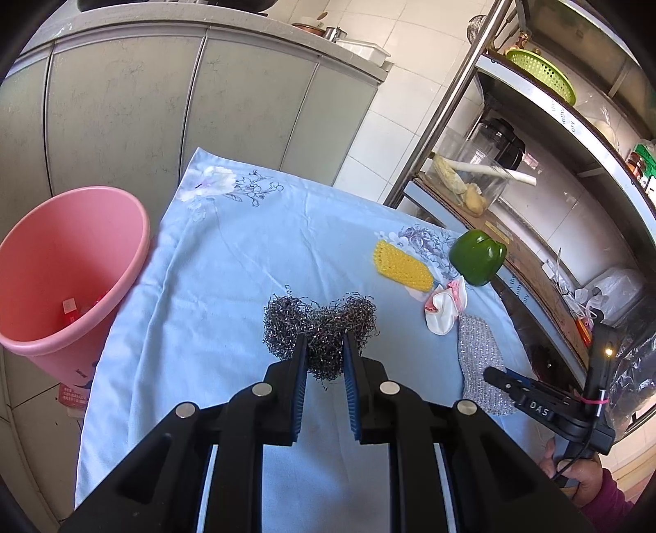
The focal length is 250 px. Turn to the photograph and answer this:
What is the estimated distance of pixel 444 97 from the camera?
1.385ft

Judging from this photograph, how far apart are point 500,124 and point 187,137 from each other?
3.012ft

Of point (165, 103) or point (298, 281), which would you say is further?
point (165, 103)

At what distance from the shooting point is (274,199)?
0.31 meters

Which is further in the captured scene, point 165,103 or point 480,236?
point 165,103

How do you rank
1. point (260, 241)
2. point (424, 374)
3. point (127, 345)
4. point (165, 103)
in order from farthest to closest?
point (165, 103) → point (260, 241) → point (424, 374) → point (127, 345)

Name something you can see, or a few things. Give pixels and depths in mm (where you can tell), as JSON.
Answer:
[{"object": "cloth-covered table", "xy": [229, 254], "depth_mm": 231}, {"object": "shelf rack", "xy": [525, 262], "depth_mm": 509}, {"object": "cabinets", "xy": [164, 107], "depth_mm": 417}, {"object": "bin", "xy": [69, 262]}]

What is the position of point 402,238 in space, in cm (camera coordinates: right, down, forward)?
(11.9, -6.3, 38.2)

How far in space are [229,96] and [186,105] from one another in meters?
0.13

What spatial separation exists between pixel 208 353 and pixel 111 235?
23.4 centimetres

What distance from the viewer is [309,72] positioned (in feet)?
2.02

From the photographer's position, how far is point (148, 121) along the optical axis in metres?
0.41

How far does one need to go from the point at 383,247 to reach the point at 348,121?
0.88m

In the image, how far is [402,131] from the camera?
0.89m

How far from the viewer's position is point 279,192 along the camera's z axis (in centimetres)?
32.0

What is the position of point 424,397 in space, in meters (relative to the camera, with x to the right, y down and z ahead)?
(0.090, 0.109, 0.202)

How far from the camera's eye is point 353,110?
89.2cm

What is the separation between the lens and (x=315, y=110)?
0.77 meters
